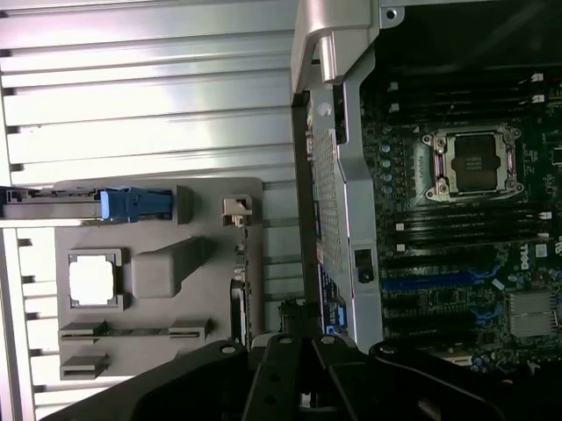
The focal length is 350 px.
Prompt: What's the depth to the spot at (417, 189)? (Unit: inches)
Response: 13.7 in.

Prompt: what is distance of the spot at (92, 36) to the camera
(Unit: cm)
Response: 36.2 cm.

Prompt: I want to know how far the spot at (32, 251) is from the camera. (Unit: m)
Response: 0.367 m.

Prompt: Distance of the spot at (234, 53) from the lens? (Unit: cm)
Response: 36.2 cm.

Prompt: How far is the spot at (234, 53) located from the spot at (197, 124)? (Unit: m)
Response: 0.084 m.

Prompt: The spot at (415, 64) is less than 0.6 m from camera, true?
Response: Yes.

